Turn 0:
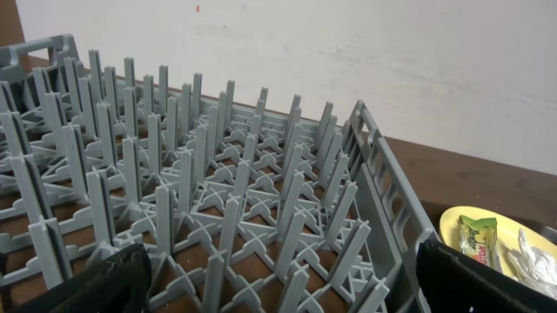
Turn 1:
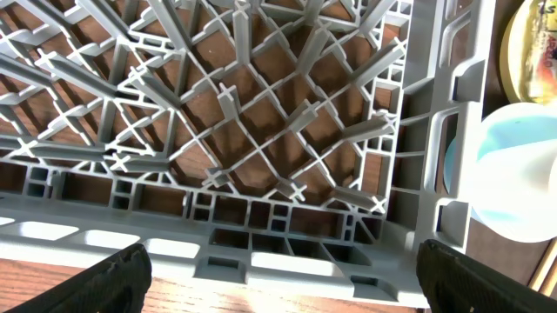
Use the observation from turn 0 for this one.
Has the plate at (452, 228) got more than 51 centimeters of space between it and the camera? No.
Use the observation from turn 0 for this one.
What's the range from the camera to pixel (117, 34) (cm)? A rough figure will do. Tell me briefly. The camera depth at pixel (117, 34) is 56 centimeters.
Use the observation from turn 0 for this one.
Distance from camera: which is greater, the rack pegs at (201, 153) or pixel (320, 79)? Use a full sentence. Of the pair the rack pegs at (201, 153) and pixel (320, 79), the one farther out is pixel (320, 79).
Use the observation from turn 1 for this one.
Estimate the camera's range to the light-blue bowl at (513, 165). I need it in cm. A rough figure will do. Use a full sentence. The image puts the light-blue bowl at (513, 165) at a depth of 22 centimeters.
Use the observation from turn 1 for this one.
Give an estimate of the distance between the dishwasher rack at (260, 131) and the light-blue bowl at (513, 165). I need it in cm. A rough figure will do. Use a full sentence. The straight-line distance between the dishwasher rack at (260, 131) and the light-blue bowl at (513, 165) is 21 centimeters.
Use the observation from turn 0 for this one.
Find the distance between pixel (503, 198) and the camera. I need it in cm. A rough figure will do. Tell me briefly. Pixel (503, 198) appears at a camera distance of 51 centimeters.
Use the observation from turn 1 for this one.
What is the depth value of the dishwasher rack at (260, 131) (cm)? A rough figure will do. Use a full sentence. Seen from the camera, the dishwasher rack at (260, 131) lies at a depth of 26 centimeters.
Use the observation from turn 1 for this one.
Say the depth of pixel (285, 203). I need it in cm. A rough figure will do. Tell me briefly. Along the camera's viewing axis, pixel (285, 203) is 25 centimeters out.
